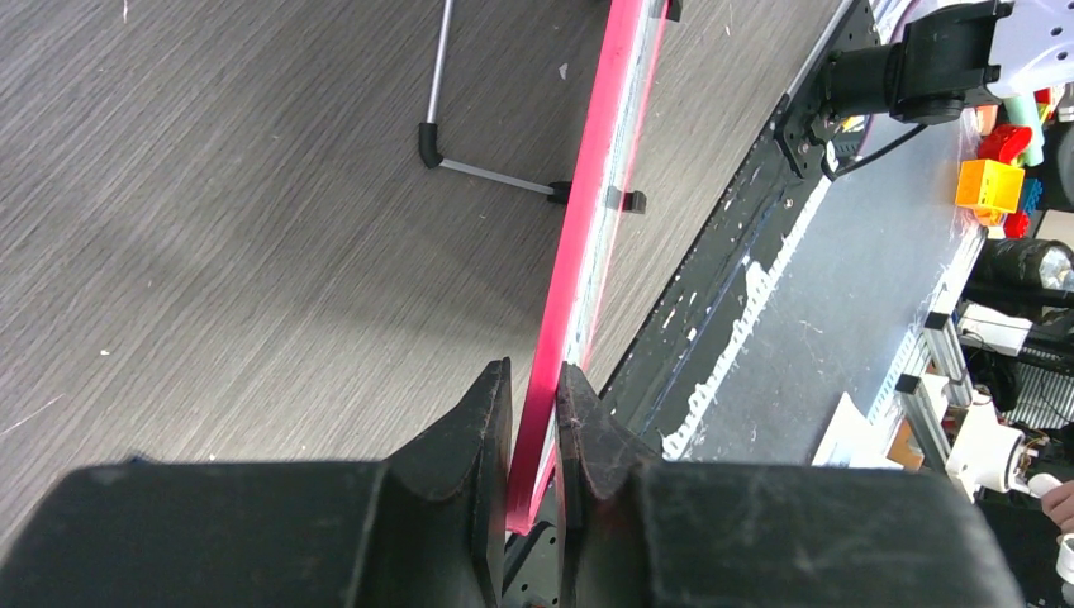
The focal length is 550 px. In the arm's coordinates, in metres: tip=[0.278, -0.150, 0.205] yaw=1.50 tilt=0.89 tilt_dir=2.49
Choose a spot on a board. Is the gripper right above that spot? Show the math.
Board: pixel (632, 32)
Going straight down, the gripper lands at: (336, 293)
Error right in the image: about 0.006 m
Error up in the image: about 0.081 m
Image right, in the arm's axes = (cos(yaw), sin(yaw)) = (cos(1.50), sin(1.50)) = (0.071, 0.997)
Image up, in the arm's axes = (-sin(yaw), cos(yaw)) = (-0.997, 0.071)
Move = error right * image right + error up * image up = 0.006 * (0.071, 0.997) + 0.081 * (-0.997, 0.071) = (-0.080, 0.012) m
Goal = tip + move = (0.278, -0.150) + (-0.080, 0.012) = (0.198, -0.138) m
Length of the move = sqrt((-0.080)^2 + 0.012^2) = 0.081 m
Lined up (within 0.02 m)? 0.081 >= 0.02, so no
